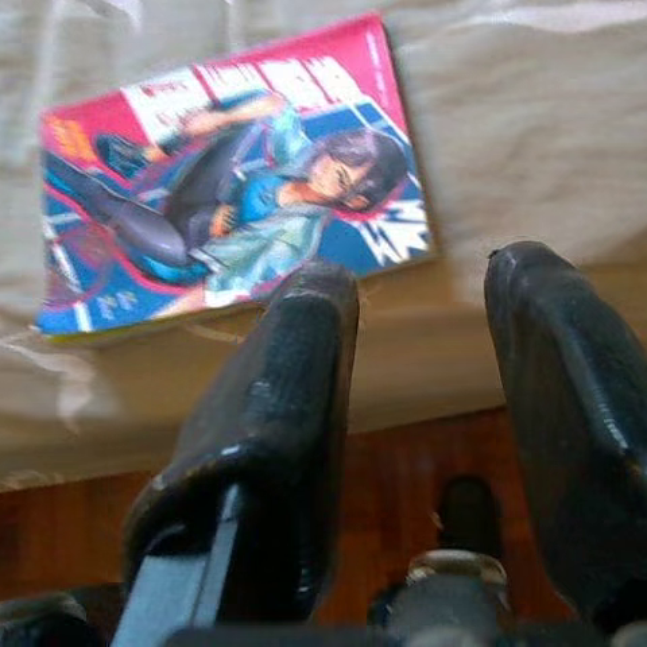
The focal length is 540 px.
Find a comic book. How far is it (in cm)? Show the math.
Location: (204, 178)
Edge pixels: (44, 224), (408, 135)
Size in the image = √((408 - 44)² + (224 - 135)²) = 375 px
Real size ≈ 20.8 cm
Depth = focal length × real size / size in the image = 540 × 20.8 / 375 = 30.0 cm
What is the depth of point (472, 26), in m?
0.292
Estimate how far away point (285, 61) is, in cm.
30.2
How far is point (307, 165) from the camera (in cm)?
28.5
